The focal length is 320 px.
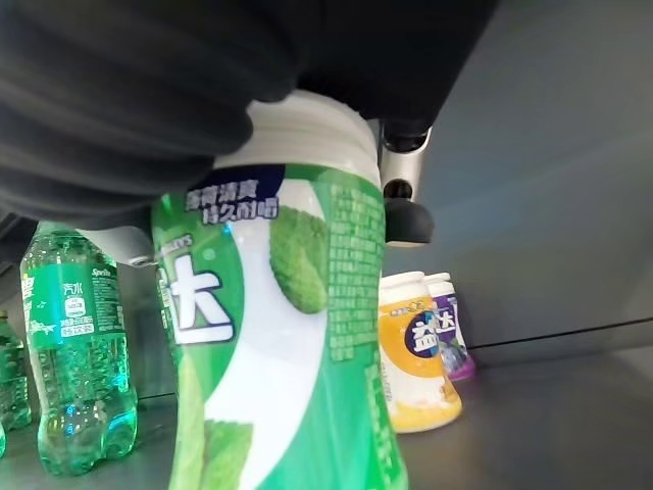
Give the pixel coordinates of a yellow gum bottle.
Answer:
(416,356)

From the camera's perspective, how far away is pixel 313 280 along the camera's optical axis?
67 mm

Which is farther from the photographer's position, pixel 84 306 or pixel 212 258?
pixel 84 306

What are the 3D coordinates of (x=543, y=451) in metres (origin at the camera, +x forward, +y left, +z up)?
(0.137, -0.100, -0.082)

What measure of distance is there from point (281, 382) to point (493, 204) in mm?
287

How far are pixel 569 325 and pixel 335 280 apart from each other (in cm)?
28.3

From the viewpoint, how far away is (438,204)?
303mm

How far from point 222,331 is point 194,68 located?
0.148ft

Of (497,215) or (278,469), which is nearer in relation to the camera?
(278,469)

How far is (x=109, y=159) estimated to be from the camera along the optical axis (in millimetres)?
56

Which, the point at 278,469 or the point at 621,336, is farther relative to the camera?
the point at 621,336

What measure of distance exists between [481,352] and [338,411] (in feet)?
0.910

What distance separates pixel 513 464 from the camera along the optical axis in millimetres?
131

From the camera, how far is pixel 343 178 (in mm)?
72

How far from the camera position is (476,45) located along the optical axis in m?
0.275

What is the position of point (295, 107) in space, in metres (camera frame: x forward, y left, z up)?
(0.066, 0.003, 0.031)

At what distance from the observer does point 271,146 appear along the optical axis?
65 millimetres

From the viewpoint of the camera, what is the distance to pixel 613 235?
0.245 metres
